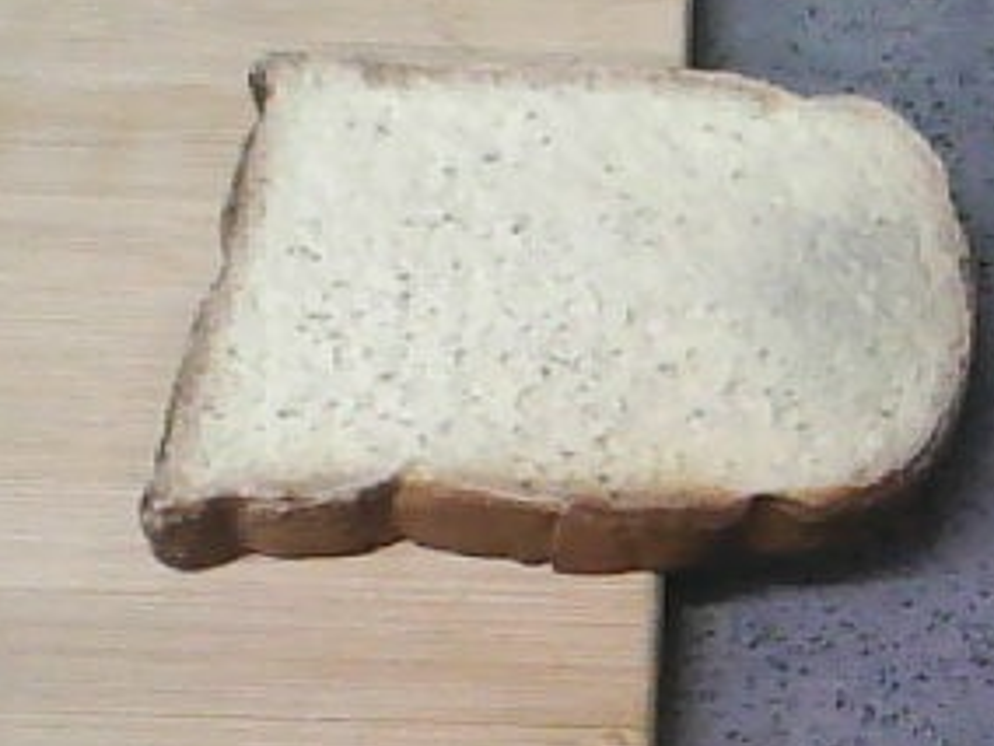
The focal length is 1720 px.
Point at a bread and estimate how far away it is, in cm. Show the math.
Pixel: (593, 320)
Edge pixels: (199, 311), (972, 318)
Span in pixels = sqrt((972 - 199)^2 + (318 - 311)^2) = 773 px
Physical span: about 13.8 cm
Distance = focal length * physical span / span in pixels = 1720 * 13.8 / 773 = 30.7 cm
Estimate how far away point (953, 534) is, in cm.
32.0
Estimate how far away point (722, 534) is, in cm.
28.8
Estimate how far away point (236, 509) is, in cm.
28.6
